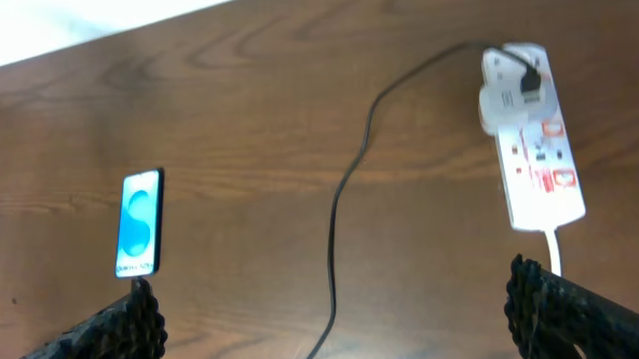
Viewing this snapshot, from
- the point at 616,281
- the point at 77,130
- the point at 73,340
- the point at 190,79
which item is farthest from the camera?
the point at 77,130

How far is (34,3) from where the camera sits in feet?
2.009

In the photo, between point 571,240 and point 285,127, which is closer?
point 571,240

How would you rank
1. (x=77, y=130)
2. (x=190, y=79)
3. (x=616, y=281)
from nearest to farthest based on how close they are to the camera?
(x=616, y=281), (x=190, y=79), (x=77, y=130)

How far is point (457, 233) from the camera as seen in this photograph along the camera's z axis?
38.3 cm

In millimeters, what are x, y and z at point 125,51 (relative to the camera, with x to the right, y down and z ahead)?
(-365, -242, 655)

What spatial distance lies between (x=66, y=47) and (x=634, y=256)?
0.978 meters

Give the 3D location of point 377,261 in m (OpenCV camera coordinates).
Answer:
(0.067, 0.094, 0.403)

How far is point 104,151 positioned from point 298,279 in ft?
1.387

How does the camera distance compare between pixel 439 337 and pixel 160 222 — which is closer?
pixel 439 337

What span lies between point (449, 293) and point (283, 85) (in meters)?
0.352

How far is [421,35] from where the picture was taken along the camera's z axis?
462 millimetres

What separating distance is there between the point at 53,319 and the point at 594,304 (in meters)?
0.693

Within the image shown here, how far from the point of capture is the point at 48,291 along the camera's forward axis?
22.06 inches

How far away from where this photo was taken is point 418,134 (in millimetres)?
427

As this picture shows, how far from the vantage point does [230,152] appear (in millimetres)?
512

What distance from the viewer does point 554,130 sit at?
1.171ft

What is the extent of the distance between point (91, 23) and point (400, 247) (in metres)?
0.691

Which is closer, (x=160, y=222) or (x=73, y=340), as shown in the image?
(x=73, y=340)

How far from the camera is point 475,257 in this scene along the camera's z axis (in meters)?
0.370

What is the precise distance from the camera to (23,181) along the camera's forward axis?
65.4 centimetres

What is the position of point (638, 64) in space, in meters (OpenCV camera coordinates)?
(0.343, -0.124, 0.370)

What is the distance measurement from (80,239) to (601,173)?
718mm
